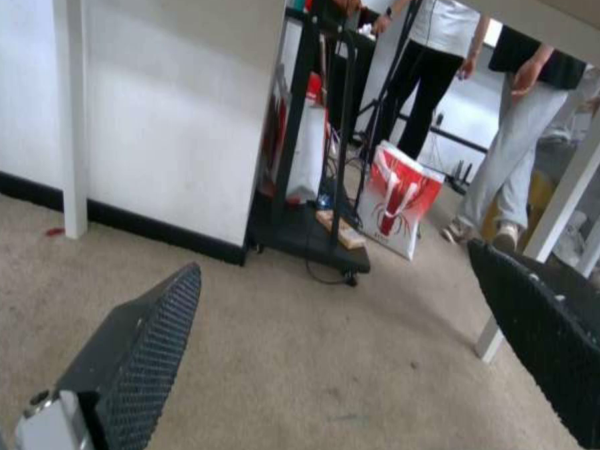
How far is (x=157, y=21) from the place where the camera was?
0.772m

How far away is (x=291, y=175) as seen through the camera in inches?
43.89

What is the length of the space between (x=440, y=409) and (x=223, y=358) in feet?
1.764

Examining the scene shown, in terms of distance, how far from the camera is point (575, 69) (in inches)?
53.72

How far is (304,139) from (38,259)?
29.91 inches

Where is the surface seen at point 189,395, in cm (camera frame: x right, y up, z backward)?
(-21.1, -24.4, -61.2)

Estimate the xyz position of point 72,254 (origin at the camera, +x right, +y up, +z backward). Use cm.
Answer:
(-56.2, -5.6, -80.2)

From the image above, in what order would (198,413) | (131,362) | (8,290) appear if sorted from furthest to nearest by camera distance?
(8,290), (198,413), (131,362)

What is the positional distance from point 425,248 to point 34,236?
149.7 cm

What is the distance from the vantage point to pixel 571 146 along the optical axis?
1.688 meters

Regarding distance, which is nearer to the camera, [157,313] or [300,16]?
[157,313]

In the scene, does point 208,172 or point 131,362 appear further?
point 208,172

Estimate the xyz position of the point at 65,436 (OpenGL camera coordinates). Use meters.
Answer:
(-0.044, -0.030, -0.060)

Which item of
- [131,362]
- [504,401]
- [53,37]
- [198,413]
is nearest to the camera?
[131,362]

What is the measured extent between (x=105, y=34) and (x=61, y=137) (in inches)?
8.28

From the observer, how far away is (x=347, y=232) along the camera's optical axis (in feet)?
3.779

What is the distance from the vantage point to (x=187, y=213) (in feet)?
3.043

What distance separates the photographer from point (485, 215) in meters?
1.739

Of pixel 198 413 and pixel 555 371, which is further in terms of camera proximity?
pixel 198 413

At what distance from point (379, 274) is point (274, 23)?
2.499 ft

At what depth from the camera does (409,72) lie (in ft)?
6.572

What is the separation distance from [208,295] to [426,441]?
0.580 m

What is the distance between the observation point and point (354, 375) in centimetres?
78.4
